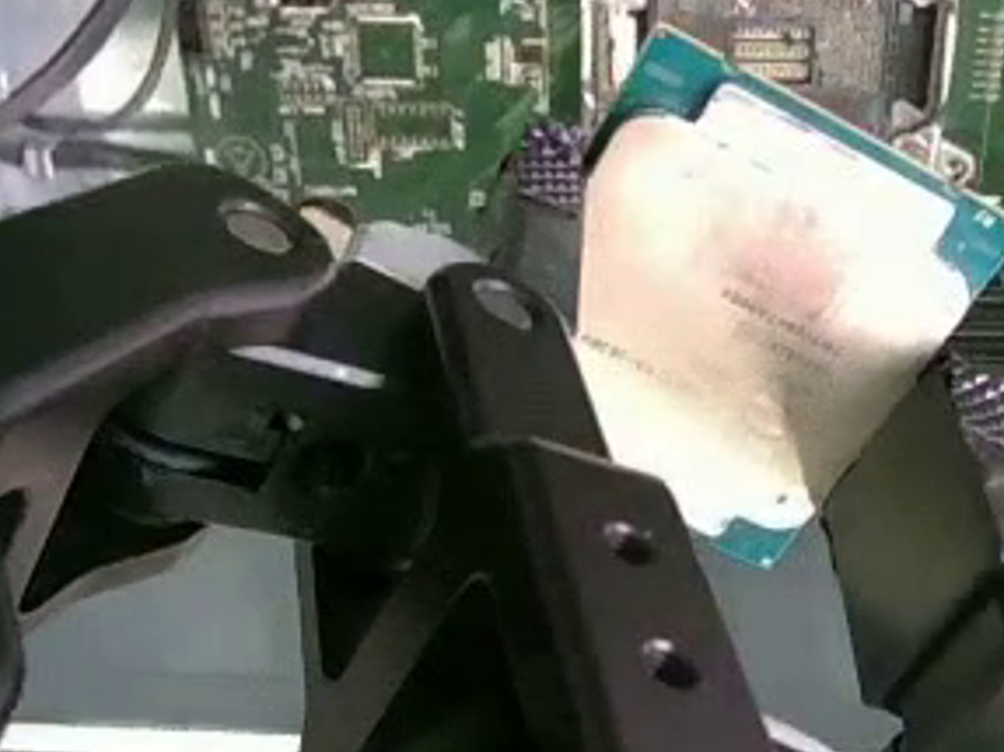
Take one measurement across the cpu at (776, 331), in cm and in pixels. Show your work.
Real size ≈ 3.9 cm
Edge pixels: (583, 223), (897, 399)
Apparent size = √((897 - 583)² + (399 - 223)²) = 360 px
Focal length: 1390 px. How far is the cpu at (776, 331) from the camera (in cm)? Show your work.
Depth = focal length × real size / apparent size = 1390 × 3.9 / 360 = 15.1 cm
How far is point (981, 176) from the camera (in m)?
0.34
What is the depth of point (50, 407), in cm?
8.3
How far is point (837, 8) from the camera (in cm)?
32.2
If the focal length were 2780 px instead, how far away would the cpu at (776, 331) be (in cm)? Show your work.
Depth = focal length × real size / apparent size = 2780 × 3.9 / 360 = 30.1 cm
